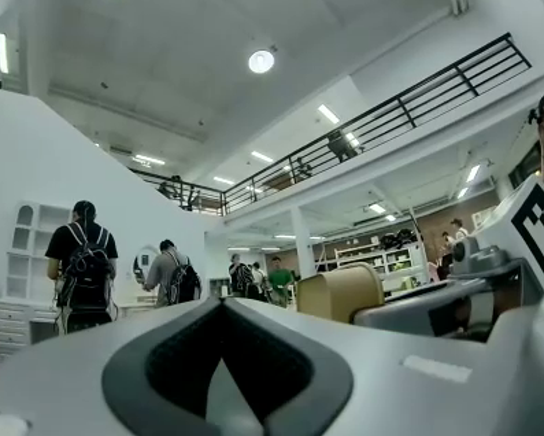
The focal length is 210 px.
> I'm checking: the spot at (243, 211) further than 12 m from the camera? (yes/no)
No.
> How distant is the spot at (303, 62) from the spot at (243, 211), in m? Use a full sentence.
A string stretched from the spot at (243, 211) to the spot at (303, 62) would measure 3.93 m.
> Of the two, the spot at (303, 62) and the spot at (134, 43), which is closest to the camera? Use a full sentence.
Of the spot at (303, 62) and the spot at (134, 43), nearest the camera position is the spot at (134, 43).
> Estimate how far from the lens the spot at (99, 80) is. Report lengths in m. Use a full sentence.
Seen from the camera, the spot at (99, 80) lies at a depth of 3.34 m.
